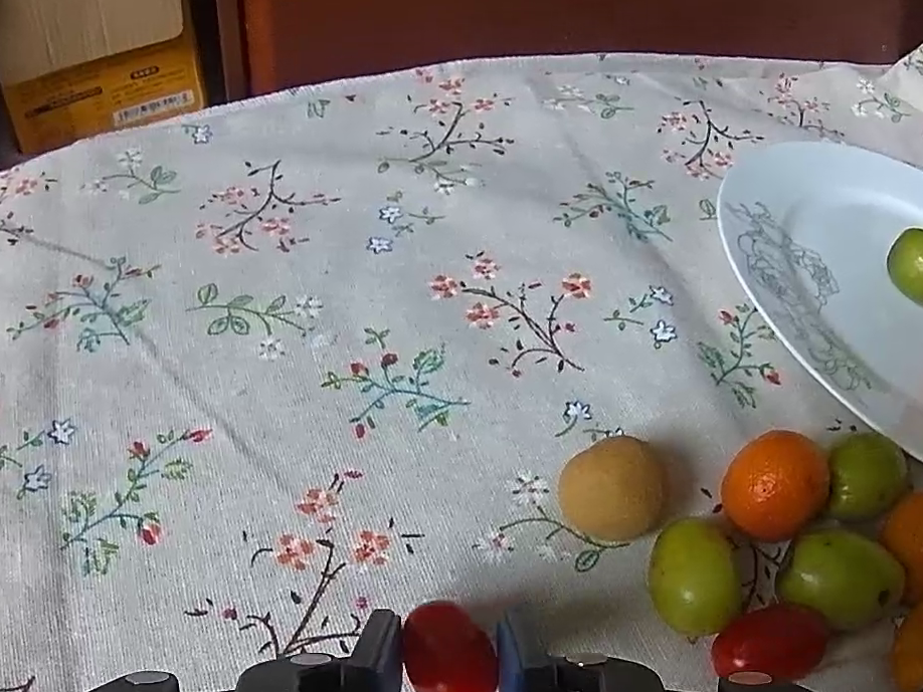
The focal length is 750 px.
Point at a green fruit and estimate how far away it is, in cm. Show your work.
Location: (692, 580)
Edge pixels: (681, 520), (703, 636)
Size in the image = √((703 − 681)² + (636 − 520)²) = 118 px
Real size ≈ 3.0 cm
Depth = focal length × real size ÷ size in the image = 750 × 3.0 ÷ 118 = 19.1 cm
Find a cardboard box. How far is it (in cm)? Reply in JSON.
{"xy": [88, 36], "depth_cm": 34.9}
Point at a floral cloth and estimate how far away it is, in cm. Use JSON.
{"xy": [266, 372], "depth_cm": 22.5}
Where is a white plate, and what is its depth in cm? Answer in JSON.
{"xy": [808, 217], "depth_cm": 28.8}
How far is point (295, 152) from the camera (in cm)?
28.8
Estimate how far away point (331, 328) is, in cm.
23.7
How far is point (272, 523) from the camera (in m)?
0.195
